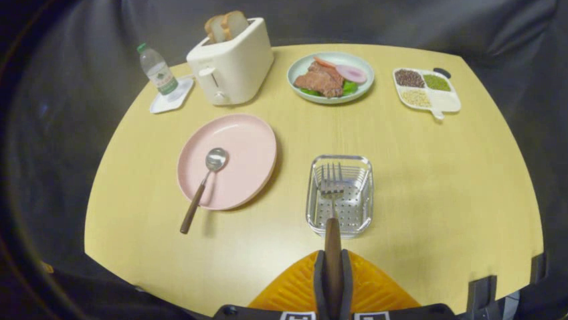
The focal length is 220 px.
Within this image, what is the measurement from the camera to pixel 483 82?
52.6cm

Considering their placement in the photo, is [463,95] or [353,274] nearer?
[353,274]

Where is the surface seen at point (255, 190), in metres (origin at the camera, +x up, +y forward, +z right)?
(-0.055, 0.349, -0.047)

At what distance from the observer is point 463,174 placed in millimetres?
314

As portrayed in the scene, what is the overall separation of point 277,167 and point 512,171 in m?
0.519

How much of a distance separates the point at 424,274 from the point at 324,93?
1.411 ft

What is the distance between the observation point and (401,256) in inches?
10.59

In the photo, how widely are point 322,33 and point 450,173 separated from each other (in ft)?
2.122

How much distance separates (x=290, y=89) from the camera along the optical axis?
1.663ft

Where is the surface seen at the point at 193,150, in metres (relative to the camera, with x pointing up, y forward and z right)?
(0.025, 0.445, -0.198)

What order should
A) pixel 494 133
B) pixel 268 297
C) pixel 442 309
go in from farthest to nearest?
pixel 494 133
pixel 268 297
pixel 442 309

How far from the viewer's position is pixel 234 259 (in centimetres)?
32.3

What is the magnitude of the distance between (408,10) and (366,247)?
770 mm

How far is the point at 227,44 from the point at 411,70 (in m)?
0.447

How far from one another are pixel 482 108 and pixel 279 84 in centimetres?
54.5

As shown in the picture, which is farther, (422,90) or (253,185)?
(422,90)

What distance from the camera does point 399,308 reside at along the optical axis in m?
0.061

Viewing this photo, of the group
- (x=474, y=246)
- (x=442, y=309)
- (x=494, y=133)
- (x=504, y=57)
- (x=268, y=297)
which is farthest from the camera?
(x=504, y=57)

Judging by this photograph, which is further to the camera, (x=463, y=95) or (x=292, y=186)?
(x=463, y=95)

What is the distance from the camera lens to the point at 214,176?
1.349 ft

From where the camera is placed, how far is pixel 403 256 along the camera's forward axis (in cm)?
26.9

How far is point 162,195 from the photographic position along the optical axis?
416 mm

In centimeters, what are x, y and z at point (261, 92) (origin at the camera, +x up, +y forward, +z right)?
(18.8, 51.9, -6.2)
